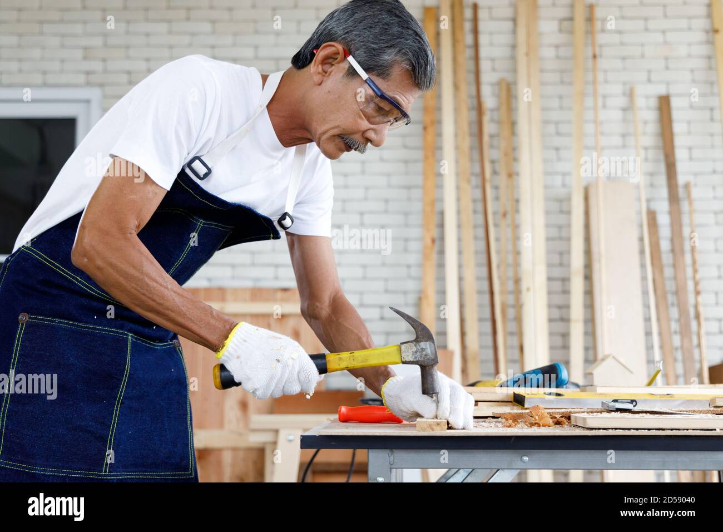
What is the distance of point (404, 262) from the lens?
198 inches

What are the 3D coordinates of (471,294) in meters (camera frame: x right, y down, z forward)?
(0.75, 0.20, 4.84)

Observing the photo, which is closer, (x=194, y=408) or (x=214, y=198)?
(x=214, y=198)

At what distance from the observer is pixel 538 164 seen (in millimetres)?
4898

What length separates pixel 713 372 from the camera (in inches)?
182

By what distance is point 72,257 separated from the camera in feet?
4.73

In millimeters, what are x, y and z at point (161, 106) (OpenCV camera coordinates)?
(-424, -339, 1498)

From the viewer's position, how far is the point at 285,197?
6.23 ft

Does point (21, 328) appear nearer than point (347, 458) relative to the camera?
Yes

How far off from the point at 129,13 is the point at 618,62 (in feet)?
11.8

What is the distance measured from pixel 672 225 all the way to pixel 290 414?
2.93 metres

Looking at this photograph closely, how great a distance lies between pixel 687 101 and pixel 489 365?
7.89 feet

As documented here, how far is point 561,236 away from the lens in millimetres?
5039

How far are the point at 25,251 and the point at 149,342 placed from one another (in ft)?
1.13

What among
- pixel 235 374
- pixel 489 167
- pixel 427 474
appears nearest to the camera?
pixel 235 374

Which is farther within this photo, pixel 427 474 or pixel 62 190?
pixel 427 474

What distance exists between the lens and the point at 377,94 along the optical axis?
171cm

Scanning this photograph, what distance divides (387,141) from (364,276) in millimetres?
994

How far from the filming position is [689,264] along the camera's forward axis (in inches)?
195

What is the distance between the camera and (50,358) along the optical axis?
1542 millimetres

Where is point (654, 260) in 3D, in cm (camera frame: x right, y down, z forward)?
(202, -4, 486)

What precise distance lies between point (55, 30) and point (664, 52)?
447 centimetres

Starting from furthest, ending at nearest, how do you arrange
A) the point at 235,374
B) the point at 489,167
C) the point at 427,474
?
the point at 489,167 → the point at 427,474 → the point at 235,374
